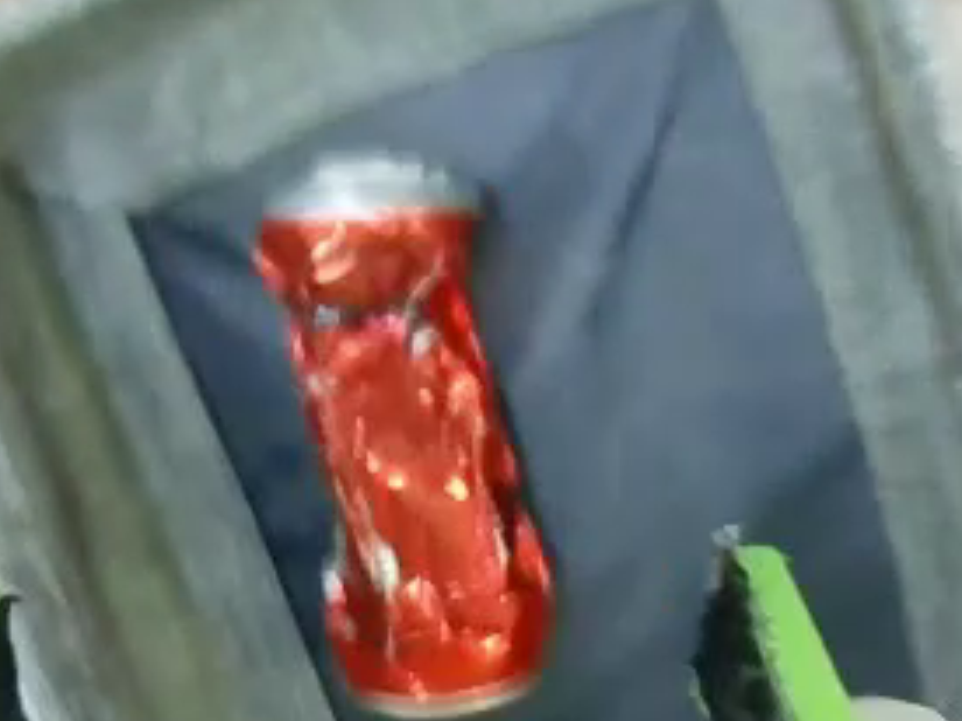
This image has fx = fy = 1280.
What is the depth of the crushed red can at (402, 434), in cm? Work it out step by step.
Real span ~ 4.4 cm
Edges: (321, 450), (503, 415)
Span in the image = sqrt((503 - 321)**2 + (450 - 415)**2) = 185 px
Depth = focal length * real span / span in the image = 1280 * 4.4 / 185 = 30.4 cm
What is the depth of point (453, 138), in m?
0.31
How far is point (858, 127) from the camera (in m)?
0.27
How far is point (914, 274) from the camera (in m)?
0.27
